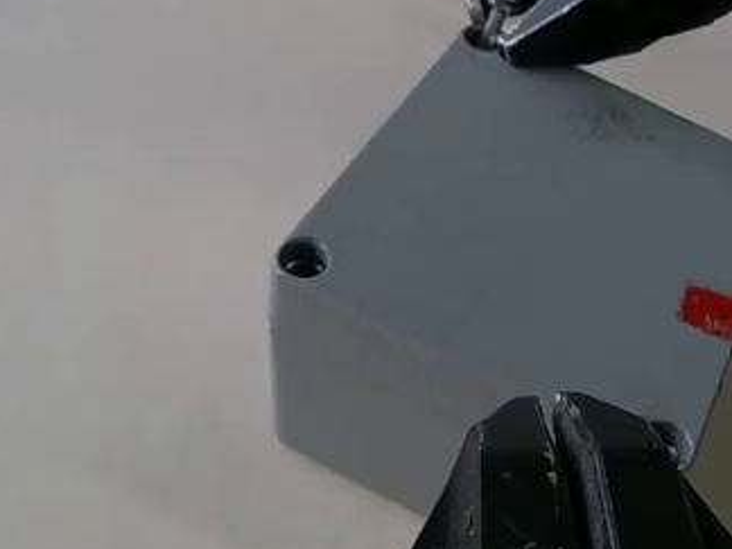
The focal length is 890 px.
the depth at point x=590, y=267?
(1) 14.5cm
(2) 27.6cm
(1)
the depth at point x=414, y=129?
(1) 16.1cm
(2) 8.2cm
(1)
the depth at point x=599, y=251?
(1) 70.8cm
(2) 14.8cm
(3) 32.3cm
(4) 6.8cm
(2)
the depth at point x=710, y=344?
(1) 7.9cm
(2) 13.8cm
(2)
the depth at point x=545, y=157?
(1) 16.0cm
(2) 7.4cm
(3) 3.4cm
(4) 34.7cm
(1)
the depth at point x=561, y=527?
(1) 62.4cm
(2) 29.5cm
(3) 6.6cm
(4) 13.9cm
(3)
